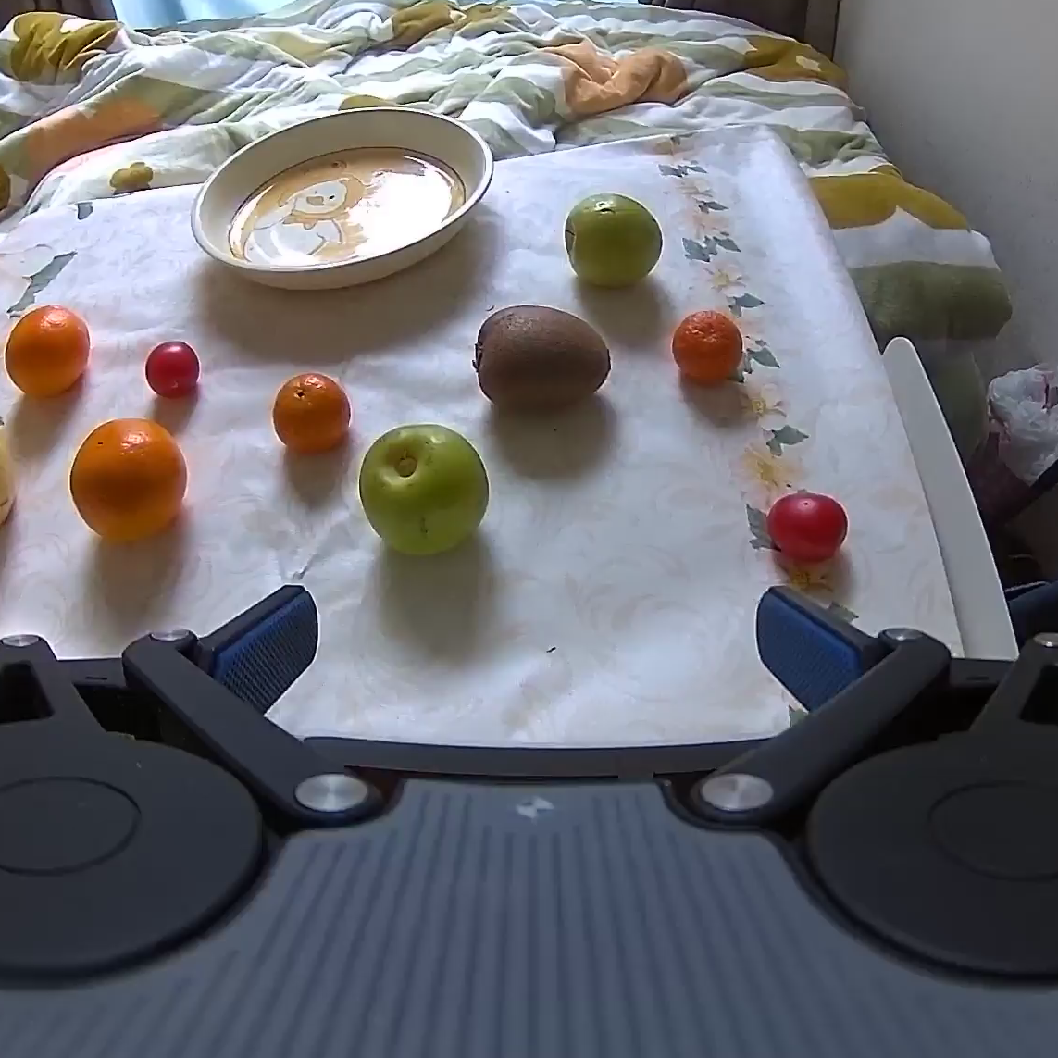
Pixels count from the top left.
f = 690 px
Query: To wedge a folded napkin into the gap between the large round orange at (129, 476) and the kiwi, which side of the large round orange at (129, 476) should it go against, from the camera's view: left or right?
Result: Right
Query: Which way should I push the kiwi to get it closer to the large round orange at (129, 476): right or left, from the camera's view?
Result: Left
